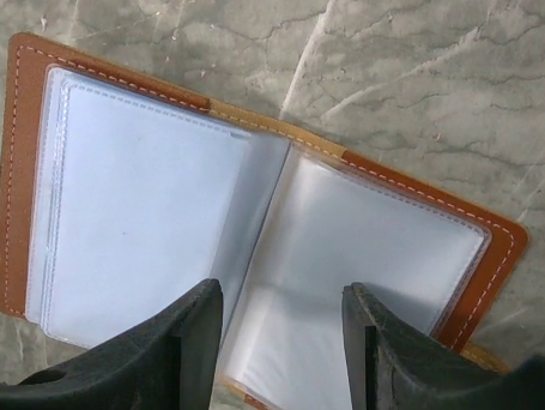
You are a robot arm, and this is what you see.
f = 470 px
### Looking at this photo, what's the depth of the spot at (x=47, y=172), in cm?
around 17.0 centimetres

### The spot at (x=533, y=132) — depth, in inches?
around 4.8 inches

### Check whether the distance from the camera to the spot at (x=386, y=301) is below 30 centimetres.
yes

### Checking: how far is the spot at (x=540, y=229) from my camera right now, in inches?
around 5.0 inches

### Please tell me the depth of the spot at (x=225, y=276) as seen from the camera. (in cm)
around 16.0 centimetres

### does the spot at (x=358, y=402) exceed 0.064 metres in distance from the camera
yes

